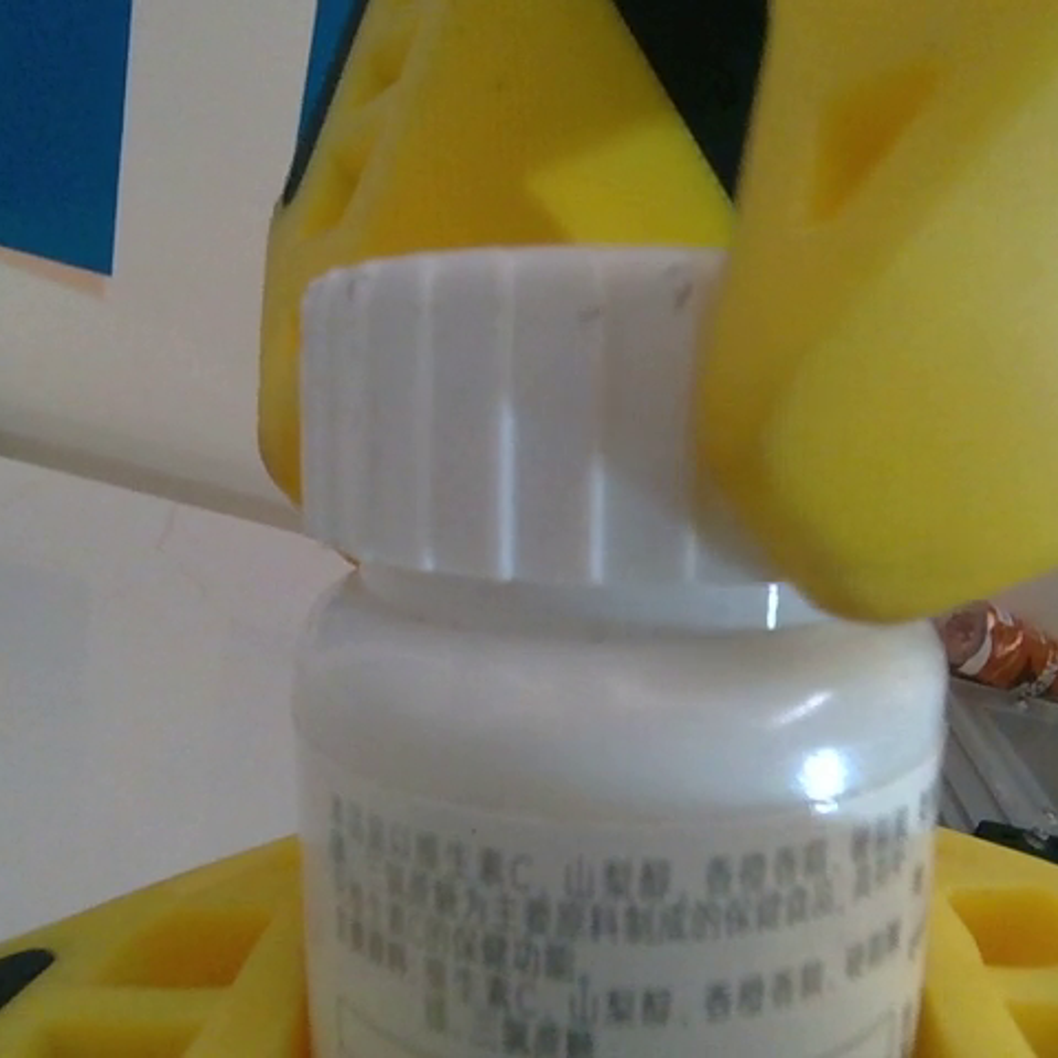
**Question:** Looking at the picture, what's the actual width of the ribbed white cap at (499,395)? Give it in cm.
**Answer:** 1.8 cm

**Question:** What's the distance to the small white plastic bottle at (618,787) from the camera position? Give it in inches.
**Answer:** 1.9 in

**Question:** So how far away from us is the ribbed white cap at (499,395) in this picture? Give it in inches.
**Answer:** 1.9 in

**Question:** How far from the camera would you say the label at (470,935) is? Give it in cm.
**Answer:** 5.0 cm

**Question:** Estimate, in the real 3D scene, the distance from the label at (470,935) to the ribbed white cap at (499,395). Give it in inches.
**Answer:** 1.2 in

